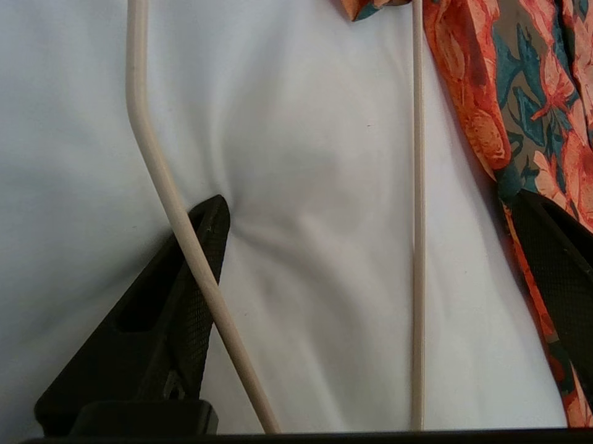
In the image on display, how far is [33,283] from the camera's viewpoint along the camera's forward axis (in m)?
0.07

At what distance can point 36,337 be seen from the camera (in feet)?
0.24

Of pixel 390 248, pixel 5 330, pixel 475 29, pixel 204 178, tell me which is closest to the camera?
pixel 5 330

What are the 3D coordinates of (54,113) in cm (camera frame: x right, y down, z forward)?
(-4.3, -1.9, 7.5)

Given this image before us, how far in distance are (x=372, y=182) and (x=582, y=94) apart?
318mm

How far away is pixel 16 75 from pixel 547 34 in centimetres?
33.0

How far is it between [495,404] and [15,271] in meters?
0.19

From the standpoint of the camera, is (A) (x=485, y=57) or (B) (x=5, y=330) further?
(A) (x=485, y=57)

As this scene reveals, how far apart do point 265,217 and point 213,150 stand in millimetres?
21

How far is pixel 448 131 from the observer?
176 millimetres

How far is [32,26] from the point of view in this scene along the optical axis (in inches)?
2.90

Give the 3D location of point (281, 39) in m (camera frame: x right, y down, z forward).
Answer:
(-0.004, -0.052, 0.114)

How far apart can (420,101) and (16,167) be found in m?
0.14

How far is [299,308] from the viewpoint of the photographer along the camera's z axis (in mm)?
108

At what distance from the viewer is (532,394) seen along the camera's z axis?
202mm

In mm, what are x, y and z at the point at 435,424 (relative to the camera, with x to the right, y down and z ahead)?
(53, 78, 146)

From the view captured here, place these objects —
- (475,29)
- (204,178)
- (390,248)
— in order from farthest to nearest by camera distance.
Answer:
(475,29) → (390,248) → (204,178)

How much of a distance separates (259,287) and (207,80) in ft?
0.17

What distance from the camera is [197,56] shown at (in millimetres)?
97

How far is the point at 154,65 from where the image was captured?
91 millimetres

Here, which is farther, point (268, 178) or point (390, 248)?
point (390, 248)

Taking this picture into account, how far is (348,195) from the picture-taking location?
0.12 meters

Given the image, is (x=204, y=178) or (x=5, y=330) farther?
(x=204, y=178)
